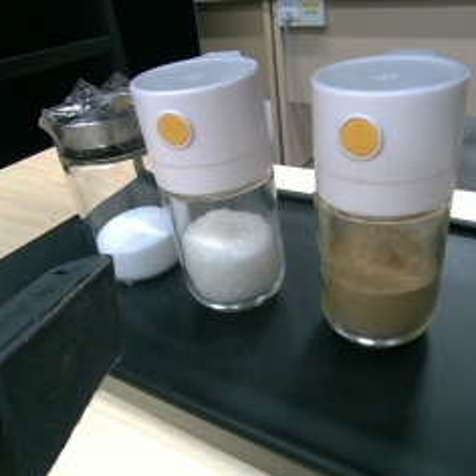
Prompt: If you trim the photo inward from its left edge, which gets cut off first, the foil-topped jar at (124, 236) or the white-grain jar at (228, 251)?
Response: the foil-topped jar

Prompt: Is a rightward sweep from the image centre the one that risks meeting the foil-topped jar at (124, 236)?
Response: no

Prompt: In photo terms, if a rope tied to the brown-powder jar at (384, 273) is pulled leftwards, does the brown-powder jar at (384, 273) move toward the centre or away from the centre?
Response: toward the centre

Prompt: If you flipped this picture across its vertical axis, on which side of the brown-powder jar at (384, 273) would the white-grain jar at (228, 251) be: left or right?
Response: right

